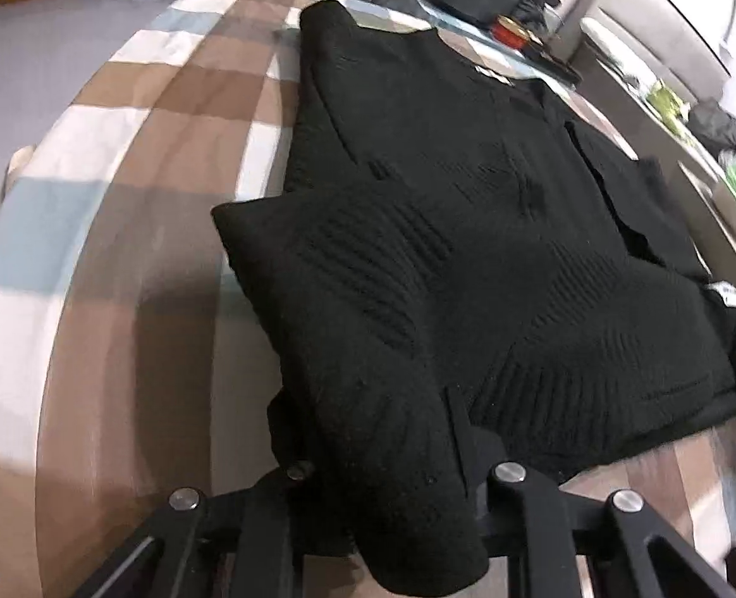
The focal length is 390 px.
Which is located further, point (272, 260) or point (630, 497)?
point (272, 260)

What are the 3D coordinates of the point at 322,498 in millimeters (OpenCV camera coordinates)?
(-10, 41, 74)

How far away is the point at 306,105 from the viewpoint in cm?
22.7

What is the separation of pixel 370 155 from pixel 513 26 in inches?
55.01

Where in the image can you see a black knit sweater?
(480,229)

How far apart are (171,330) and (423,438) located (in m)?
0.106

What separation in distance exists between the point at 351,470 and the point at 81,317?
0.122 meters

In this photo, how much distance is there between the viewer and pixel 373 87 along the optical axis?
257mm

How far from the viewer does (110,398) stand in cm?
11.0

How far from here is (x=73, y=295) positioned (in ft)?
0.404

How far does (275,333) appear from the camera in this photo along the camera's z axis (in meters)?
0.088

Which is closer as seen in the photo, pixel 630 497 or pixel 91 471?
pixel 630 497

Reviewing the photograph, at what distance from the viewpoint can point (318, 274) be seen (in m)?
0.098

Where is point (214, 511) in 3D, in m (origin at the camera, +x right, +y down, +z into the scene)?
(-0.033, 0.043, 0.068)

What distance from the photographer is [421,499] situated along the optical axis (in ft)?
0.205

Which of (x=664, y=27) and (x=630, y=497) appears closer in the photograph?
(x=630, y=497)

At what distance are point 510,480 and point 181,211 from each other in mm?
167

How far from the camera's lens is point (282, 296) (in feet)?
0.297
